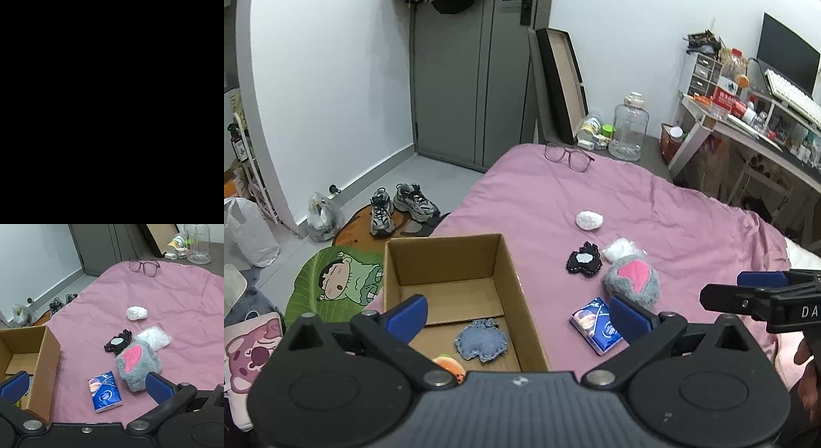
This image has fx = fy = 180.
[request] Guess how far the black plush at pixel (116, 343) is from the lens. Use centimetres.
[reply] 40.8
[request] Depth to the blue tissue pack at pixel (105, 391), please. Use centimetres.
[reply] 32.8
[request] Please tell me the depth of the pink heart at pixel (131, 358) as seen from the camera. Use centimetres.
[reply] 31.4
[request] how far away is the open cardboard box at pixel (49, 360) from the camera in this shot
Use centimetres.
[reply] 36.5
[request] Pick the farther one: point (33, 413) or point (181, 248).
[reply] point (181, 248)
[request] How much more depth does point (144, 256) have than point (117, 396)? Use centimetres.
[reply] 47.0
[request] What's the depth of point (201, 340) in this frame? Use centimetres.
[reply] 38.4
